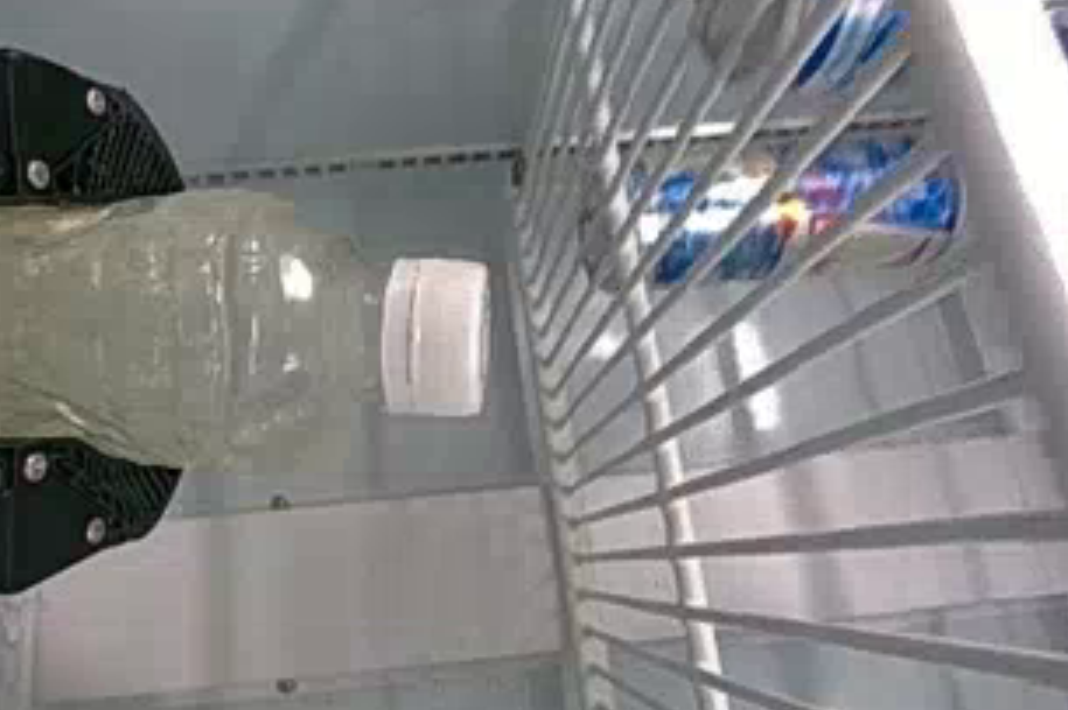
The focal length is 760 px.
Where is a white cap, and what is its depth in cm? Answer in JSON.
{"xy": [435, 334], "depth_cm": 13.8}
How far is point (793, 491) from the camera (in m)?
0.41
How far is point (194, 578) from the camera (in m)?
0.39
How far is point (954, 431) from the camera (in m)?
0.43
